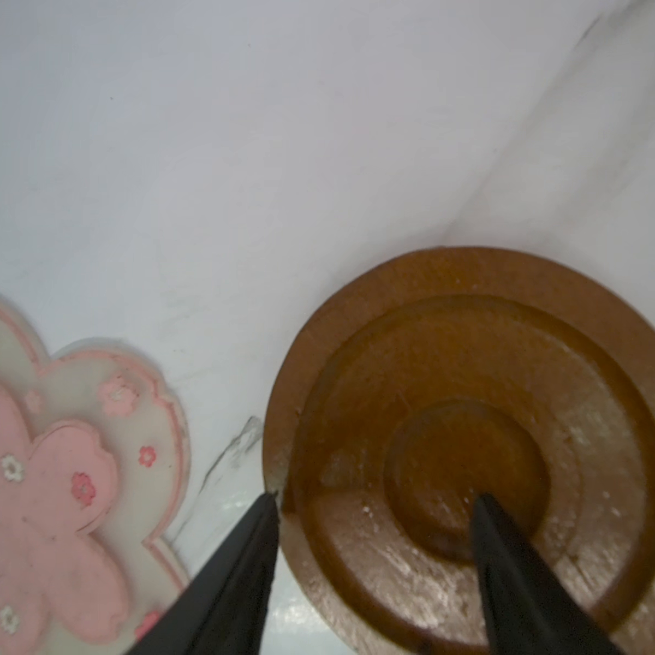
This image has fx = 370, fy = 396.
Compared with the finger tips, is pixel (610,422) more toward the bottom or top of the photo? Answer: top
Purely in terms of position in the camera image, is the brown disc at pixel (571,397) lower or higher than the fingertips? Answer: higher
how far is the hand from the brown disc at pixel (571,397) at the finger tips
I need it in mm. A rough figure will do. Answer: 58 millimeters
